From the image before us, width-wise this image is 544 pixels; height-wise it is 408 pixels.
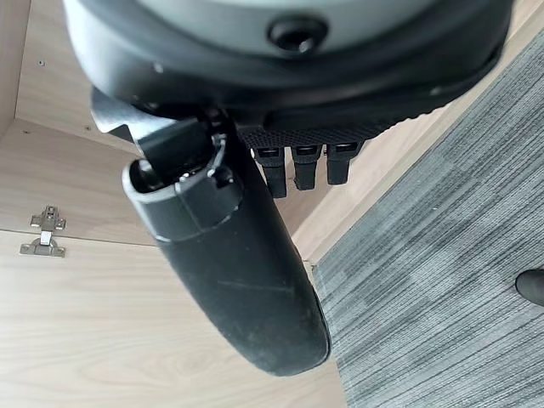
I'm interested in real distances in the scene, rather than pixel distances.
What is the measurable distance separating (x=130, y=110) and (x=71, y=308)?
0.479 metres

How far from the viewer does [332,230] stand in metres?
0.745

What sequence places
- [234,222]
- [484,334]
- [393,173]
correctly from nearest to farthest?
[234,222]
[484,334]
[393,173]

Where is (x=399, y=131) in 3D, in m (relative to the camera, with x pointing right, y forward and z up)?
(0.322, 0.640, 0.203)

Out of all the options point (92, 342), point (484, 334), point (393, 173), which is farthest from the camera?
point (393, 173)

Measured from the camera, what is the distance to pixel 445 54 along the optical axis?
0.145 ft

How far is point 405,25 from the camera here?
4.0 cm

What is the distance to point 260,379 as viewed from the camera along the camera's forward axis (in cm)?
51.7

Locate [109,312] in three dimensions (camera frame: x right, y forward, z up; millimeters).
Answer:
(-267, 425, -165)

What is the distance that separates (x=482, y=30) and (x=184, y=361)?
1.765 ft

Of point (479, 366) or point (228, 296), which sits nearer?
point (228, 296)

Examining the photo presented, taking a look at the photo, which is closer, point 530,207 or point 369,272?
point 530,207

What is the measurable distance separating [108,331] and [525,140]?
84.5 cm

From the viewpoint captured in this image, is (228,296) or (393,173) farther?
(393,173)

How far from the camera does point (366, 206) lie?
0.709 meters

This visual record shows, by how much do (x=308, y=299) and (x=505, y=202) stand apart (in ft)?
2.118

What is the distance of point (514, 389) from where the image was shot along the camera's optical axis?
1.478 feet

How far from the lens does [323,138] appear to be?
0.086 m

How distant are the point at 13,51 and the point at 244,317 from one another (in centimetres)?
70.2

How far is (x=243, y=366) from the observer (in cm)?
50.9

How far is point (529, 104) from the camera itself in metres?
0.511

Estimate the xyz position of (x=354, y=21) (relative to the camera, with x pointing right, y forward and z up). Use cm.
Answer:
(1.3, 3.9, 2.9)

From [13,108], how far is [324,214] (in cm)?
77.9
